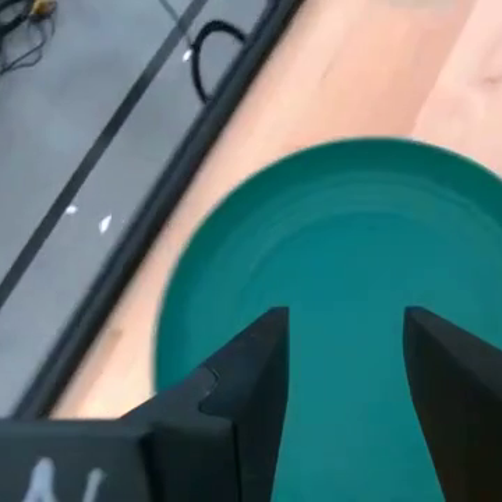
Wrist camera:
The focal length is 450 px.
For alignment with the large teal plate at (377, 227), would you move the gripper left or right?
Hmm, right.

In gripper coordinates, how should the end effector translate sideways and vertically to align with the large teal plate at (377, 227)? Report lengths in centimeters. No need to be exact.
The gripper should go 4 cm right and 3 cm down.

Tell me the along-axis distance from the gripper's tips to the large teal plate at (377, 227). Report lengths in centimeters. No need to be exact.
20 cm forward.

